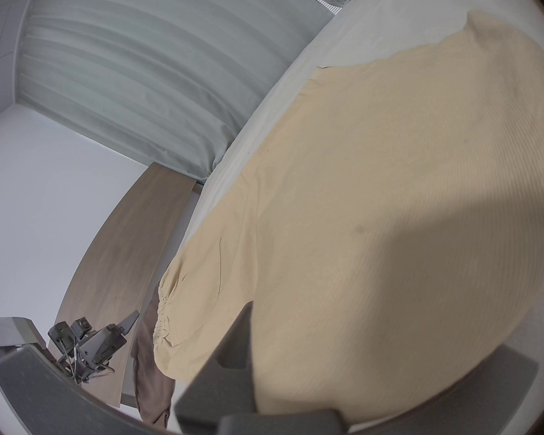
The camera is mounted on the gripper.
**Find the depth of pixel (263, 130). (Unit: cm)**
39.5

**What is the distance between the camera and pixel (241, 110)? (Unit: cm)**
93.5

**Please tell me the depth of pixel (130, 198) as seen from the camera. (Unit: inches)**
34.9

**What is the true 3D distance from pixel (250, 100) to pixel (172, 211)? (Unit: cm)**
86.8

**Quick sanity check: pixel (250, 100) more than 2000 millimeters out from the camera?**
No.

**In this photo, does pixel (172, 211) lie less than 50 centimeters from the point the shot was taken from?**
No.

